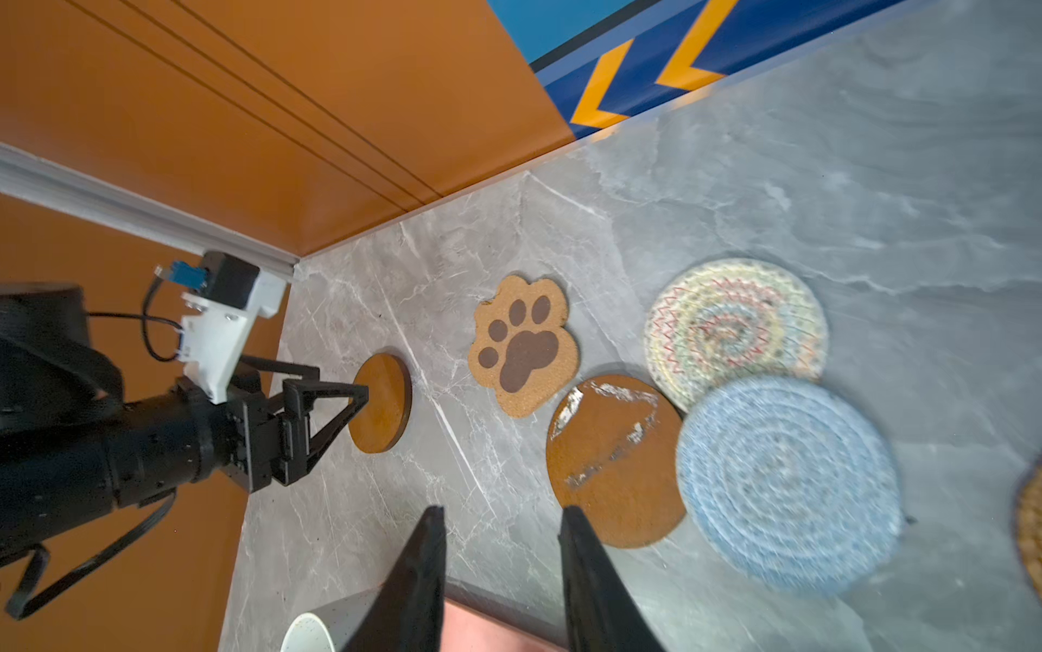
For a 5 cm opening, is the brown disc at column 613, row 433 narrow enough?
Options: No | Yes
No

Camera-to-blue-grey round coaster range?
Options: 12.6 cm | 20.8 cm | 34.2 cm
20.8 cm

